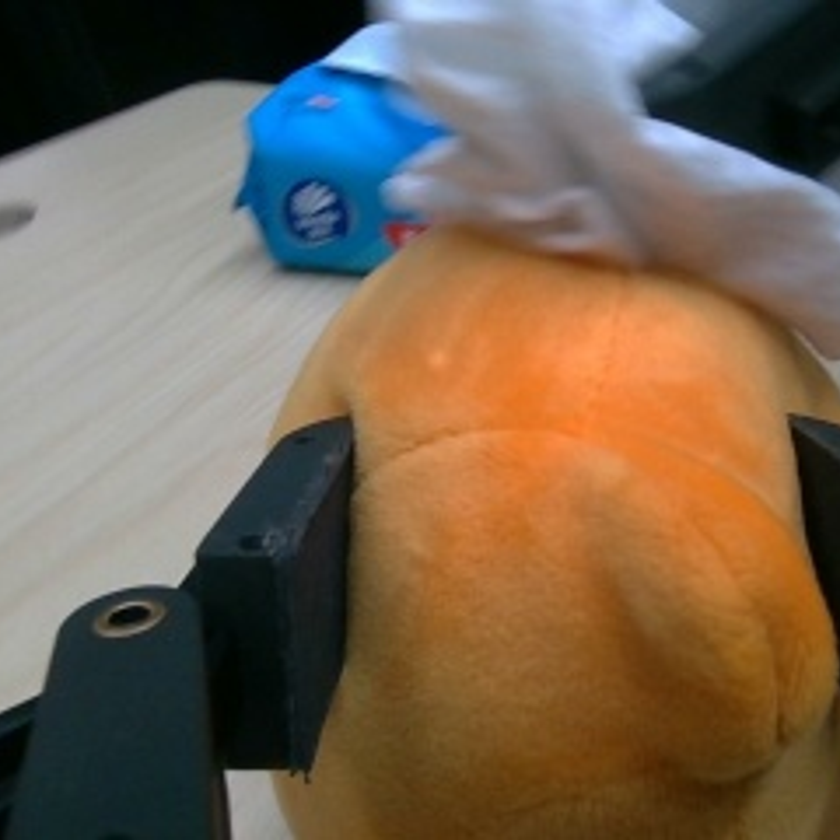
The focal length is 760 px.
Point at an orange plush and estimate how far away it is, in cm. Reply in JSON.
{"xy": [589, 694], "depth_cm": 7.0}
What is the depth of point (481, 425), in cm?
8.0
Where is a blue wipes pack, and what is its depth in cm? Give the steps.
Pixel: (337, 127)
Edges: (311, 268), (360, 72)
Size in pixels = sqrt((360 - 311)**2 + (268 - 72)**2) = 202 px
Physical size ~ 8.6 cm
Depth = focal length * physical size / size in pixels = 760 * 8.6 / 202 = 32.4 cm
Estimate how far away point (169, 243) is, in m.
0.379
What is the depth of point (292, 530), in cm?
6.8
